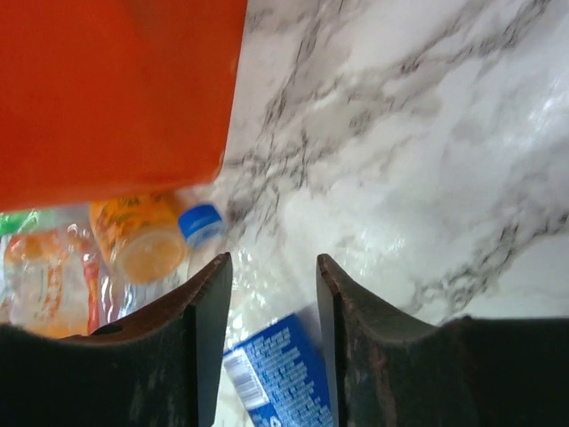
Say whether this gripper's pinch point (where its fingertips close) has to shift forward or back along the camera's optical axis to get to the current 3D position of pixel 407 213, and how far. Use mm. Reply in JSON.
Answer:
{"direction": "forward", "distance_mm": 39}

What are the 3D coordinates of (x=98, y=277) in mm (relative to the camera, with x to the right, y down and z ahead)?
(-200, 64, 366)

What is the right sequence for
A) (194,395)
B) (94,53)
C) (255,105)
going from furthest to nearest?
(255,105), (94,53), (194,395)

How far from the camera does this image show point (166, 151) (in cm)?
22.9

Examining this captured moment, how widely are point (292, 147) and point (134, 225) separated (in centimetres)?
13.0

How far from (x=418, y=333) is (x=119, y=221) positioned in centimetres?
24.9

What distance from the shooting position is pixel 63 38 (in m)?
0.161

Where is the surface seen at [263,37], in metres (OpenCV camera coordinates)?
(-0.016, -0.120, 0.234)

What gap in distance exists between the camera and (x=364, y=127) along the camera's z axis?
198 millimetres

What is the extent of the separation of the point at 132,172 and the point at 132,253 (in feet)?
0.246

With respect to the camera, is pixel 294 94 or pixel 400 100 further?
pixel 294 94

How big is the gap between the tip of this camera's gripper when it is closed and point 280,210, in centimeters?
9.6

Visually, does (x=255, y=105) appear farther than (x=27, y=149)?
Yes

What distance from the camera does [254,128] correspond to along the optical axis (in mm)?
248

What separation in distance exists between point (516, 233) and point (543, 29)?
0.087 meters

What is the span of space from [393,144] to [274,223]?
0.326 feet

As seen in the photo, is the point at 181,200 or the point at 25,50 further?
the point at 181,200

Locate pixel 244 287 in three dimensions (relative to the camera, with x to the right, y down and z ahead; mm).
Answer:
(-34, 56, 275)

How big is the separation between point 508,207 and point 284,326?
139mm

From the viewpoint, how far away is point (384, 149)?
0.192 m

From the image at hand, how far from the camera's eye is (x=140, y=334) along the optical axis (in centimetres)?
6.9

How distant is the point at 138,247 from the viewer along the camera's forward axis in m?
0.260

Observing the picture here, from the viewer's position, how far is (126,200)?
276 millimetres

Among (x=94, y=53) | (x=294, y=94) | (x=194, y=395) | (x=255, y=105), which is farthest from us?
(x=255, y=105)

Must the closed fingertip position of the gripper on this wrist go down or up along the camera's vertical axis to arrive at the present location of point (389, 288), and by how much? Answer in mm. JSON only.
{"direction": "down", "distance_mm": 22}

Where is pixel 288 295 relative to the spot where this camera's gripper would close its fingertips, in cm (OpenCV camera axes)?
(0.7, 3.7, 9.8)

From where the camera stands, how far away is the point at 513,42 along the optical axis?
15.1cm
